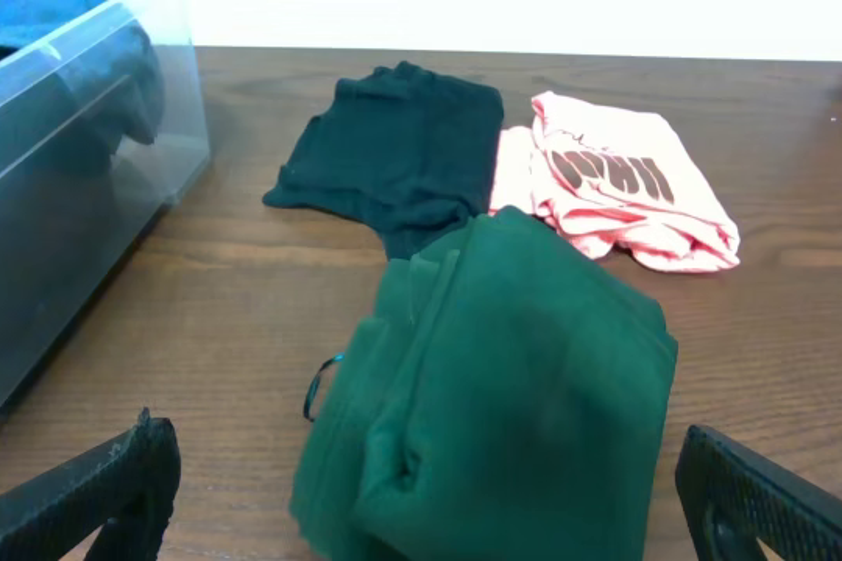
Query: If the gripper is at the image centre, which way, left or right, must it move in the image to reach the pink garment at pixel (x=596, y=172)?
Result: right
Query: In a vertically flipped version of this photo, is the container at pixel (x=69, y=131) on the left or right?
Result: left
